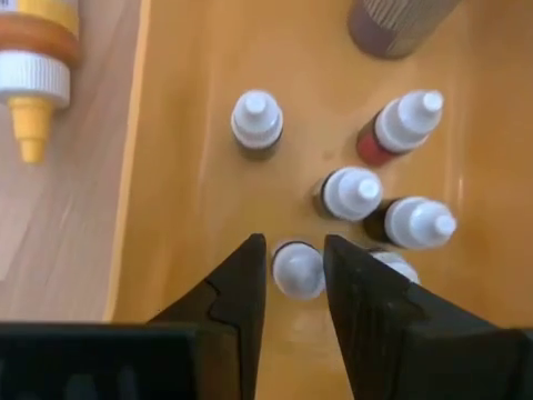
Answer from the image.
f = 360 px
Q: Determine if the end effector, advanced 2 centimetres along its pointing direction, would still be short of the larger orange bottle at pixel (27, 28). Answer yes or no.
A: yes
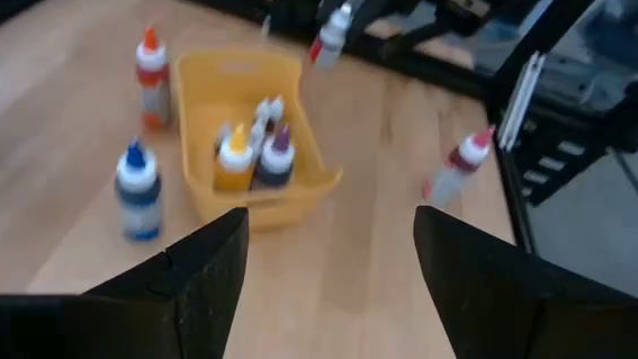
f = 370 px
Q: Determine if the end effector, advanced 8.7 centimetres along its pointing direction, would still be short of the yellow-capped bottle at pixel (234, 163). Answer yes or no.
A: yes
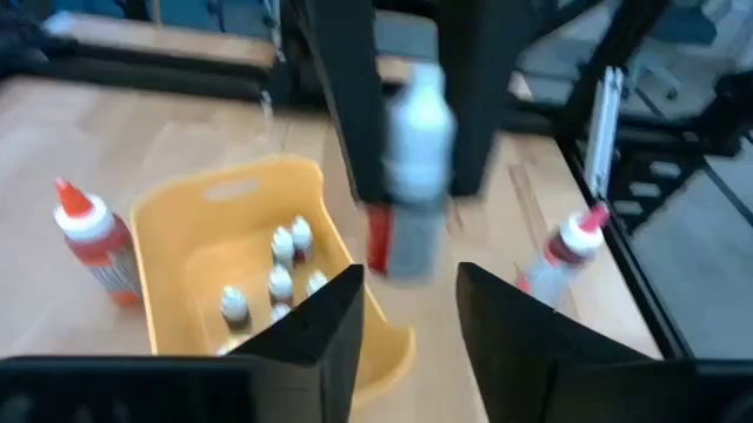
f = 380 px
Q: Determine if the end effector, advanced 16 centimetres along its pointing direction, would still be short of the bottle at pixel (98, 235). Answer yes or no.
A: no
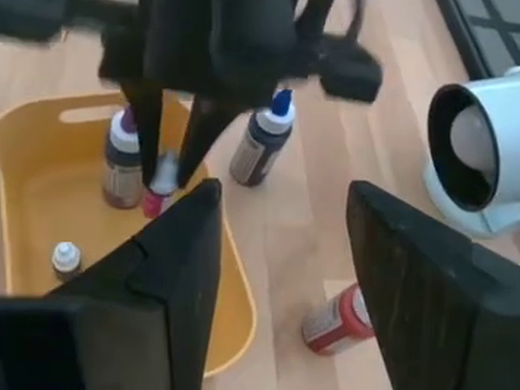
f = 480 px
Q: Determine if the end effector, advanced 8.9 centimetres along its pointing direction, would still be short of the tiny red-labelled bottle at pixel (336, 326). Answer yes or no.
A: yes
